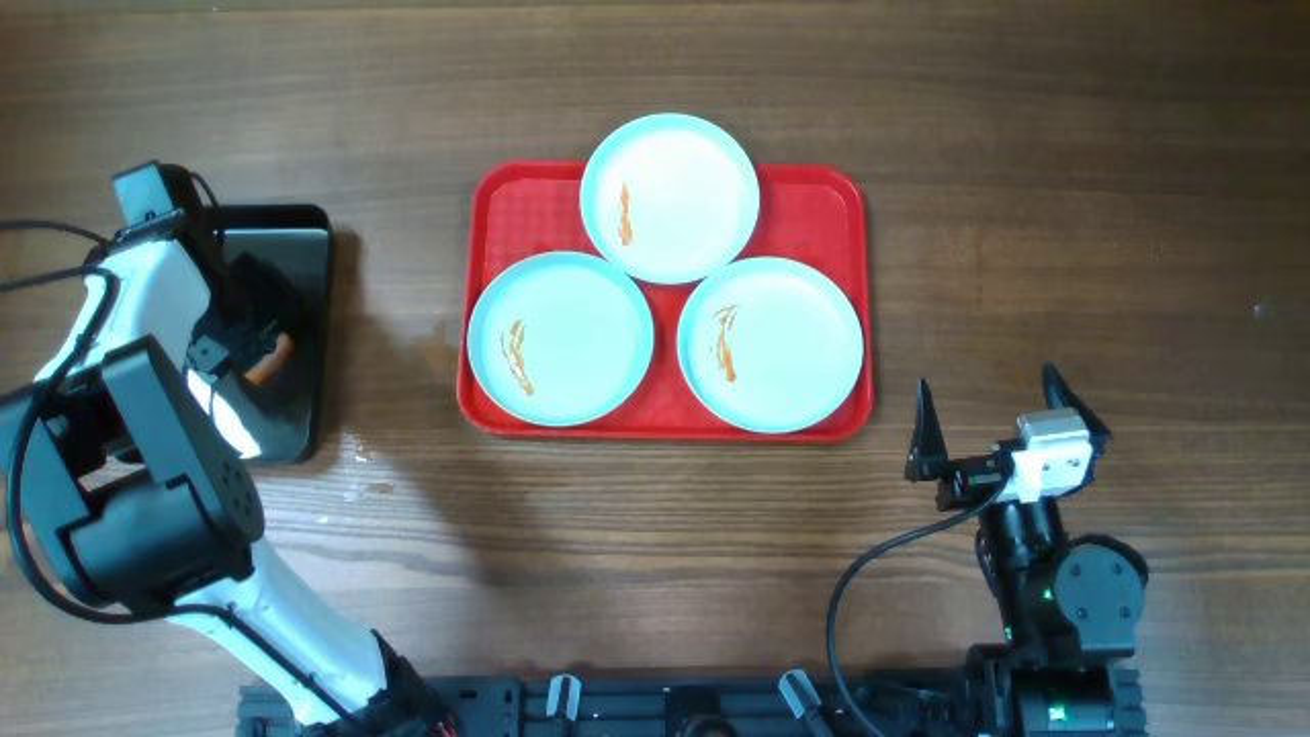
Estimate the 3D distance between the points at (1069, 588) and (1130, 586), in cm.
3.9
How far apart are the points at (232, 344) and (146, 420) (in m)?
0.375
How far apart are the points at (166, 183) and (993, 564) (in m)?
0.701
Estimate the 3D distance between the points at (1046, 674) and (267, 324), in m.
0.699
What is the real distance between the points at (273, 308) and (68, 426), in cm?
35.1
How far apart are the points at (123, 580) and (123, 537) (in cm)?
2.5
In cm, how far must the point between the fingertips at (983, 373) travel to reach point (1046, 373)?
4.8
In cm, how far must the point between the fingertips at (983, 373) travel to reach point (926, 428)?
8.0
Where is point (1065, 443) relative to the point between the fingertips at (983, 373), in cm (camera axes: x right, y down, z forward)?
5.7, 5.4, -1.9
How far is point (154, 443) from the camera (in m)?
0.482
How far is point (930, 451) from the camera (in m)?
0.692
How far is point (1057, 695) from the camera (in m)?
0.634
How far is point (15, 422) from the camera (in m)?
0.471
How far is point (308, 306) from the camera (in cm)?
87.1
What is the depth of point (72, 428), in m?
0.507
